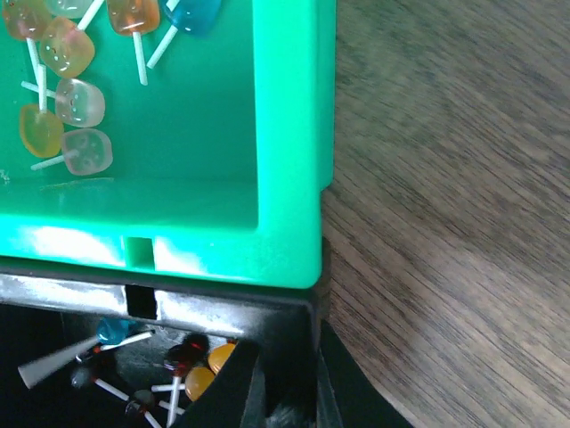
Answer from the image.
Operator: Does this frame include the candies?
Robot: yes
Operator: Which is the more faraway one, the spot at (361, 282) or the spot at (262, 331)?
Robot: the spot at (361, 282)
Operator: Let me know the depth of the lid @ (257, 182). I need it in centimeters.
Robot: not in the image
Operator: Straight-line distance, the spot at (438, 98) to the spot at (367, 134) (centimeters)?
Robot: approx. 2.5 cm
